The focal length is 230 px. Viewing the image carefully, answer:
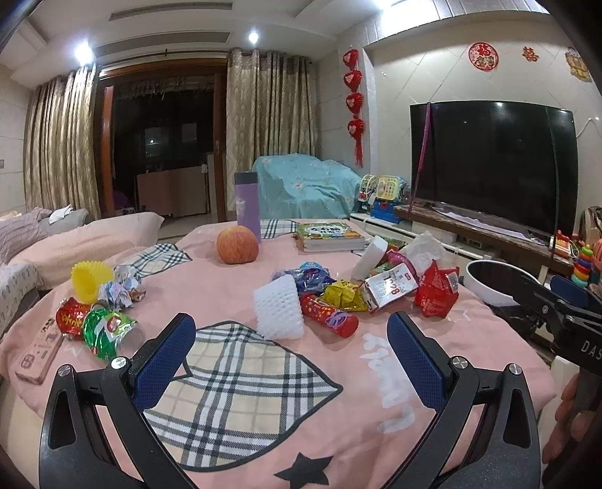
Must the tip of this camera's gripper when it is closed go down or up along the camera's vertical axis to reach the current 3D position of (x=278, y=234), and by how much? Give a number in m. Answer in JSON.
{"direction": "up", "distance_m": 0.075}

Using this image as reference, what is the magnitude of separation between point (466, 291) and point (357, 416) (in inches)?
12.20

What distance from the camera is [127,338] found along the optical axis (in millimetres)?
210

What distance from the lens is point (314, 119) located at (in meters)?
2.59

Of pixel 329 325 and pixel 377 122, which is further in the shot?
pixel 377 122

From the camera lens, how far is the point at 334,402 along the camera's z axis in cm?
17.9

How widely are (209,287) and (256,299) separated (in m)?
0.15

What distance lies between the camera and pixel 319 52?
6.863 feet

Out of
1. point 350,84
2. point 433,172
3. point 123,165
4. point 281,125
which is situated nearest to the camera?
point 433,172

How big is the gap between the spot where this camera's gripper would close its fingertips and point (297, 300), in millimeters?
144

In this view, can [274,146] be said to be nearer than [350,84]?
No

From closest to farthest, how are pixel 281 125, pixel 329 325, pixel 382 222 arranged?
pixel 329 325
pixel 382 222
pixel 281 125

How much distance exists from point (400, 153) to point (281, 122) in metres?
1.43

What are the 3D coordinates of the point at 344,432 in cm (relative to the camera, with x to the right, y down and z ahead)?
(4.6, 15.7, 14.6)

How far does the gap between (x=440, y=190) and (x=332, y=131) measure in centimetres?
159.9

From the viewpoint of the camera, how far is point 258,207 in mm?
602

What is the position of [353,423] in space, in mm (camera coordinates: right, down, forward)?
(55, 153, 154)

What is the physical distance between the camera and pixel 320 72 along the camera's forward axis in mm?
2328

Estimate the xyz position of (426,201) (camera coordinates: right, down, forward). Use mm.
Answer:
(942, -317, 1389)

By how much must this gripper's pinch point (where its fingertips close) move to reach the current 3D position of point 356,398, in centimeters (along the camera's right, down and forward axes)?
(6.3, 10.9, 5.0)

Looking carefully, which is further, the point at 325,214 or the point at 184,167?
the point at 184,167

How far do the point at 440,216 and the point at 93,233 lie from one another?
2.38 m

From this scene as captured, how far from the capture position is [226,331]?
10.96 inches

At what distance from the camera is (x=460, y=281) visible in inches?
15.26

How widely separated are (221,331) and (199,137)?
3787mm

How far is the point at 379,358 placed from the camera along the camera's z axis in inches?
8.94

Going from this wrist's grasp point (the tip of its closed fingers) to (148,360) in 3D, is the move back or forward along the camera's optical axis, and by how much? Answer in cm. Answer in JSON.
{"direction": "back", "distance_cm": 6.5}
